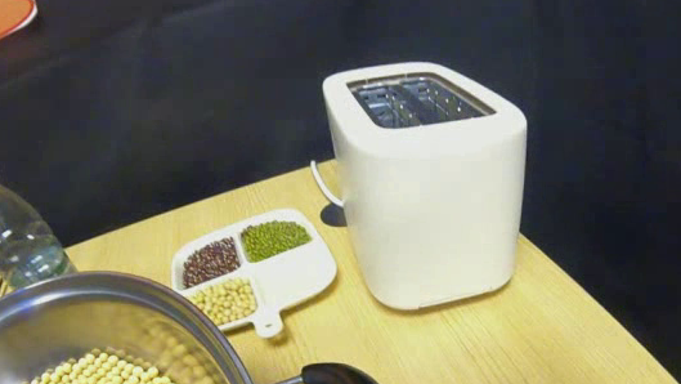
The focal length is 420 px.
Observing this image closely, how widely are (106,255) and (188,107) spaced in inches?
10.50

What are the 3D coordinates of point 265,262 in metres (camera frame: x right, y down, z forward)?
(-0.070, 0.074, 0.378)

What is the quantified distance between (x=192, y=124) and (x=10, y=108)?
292mm

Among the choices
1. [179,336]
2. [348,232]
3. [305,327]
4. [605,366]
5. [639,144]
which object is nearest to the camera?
[179,336]

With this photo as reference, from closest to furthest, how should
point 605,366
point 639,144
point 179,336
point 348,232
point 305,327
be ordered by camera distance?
point 179,336 < point 605,366 < point 305,327 < point 348,232 < point 639,144

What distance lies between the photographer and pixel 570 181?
0.676 m

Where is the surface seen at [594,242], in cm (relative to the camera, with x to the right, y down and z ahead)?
(48.5, 9.3, 67.6)

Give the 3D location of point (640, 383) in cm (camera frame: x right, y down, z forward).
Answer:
(21.8, 14.2, 20.5)

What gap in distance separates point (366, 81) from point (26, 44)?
48.3 cm

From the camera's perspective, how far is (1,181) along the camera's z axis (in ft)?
1.592

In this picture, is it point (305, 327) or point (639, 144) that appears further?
point (639, 144)

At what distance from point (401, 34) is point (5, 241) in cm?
60.3

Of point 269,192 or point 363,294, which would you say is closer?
point 363,294

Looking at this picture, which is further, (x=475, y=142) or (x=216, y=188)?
(x=216, y=188)

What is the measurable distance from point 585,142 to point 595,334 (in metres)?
0.483

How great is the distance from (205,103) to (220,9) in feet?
0.531

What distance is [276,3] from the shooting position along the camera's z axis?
1.774ft

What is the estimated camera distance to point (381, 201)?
258 mm

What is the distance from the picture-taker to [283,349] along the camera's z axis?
298mm

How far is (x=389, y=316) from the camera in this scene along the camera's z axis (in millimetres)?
315

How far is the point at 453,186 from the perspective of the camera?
9.79 inches

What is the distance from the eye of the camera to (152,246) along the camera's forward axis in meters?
0.462

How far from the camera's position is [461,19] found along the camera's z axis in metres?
0.605
